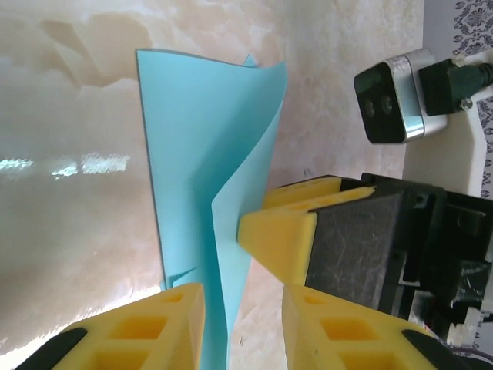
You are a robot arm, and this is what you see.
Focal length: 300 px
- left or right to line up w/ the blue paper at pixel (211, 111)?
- From the hand's current position, the blue paper is to the left.
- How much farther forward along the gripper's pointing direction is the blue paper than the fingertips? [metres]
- Moving straight along its axis, the tool tip reaches the level of the blue paper after 0.084 metres.
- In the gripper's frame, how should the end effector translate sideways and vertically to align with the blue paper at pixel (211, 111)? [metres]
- In the end effector's frame, pointing the fingers straight at the blue paper at pixel (211, 111) calls for a shift of 0.017 metres left and 0.039 metres up.
